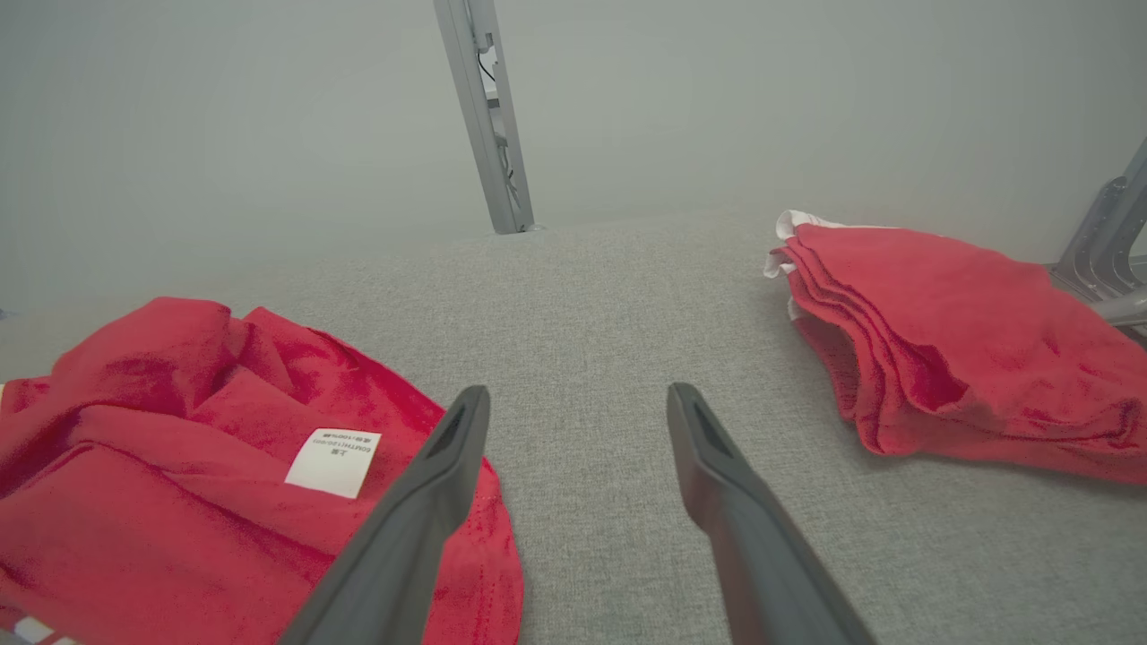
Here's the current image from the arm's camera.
[request] Horizontal direction for moving the white care label to the garment near (986,373)? (left/right)
[reply] right
[request] Is the white care label too broad to fit between fingers with a 0.01 metres opening?
[reply] yep
